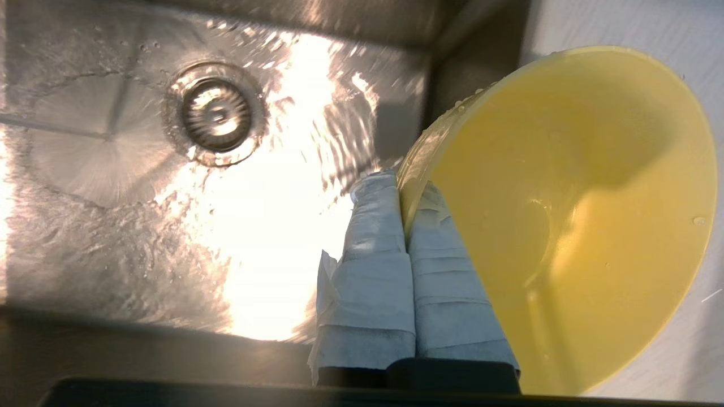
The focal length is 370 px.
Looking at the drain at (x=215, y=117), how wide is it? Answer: approx. 4.7 inches
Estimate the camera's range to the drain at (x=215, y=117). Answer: approx. 17.3 inches
